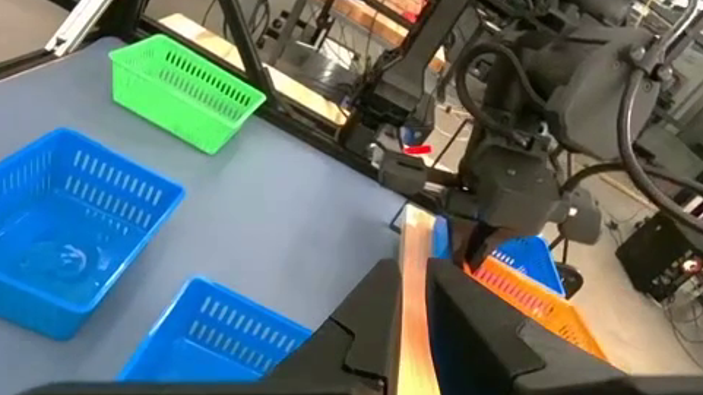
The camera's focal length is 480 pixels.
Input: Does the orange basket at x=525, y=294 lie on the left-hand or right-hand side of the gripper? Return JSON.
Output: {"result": "right"}
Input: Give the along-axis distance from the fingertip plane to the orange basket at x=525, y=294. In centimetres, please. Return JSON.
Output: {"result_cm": 34.2}
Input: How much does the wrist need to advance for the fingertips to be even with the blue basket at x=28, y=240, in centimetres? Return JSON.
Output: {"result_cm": 22.7}
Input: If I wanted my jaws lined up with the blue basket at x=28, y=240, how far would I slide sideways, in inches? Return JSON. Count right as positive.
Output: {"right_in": -10.9}
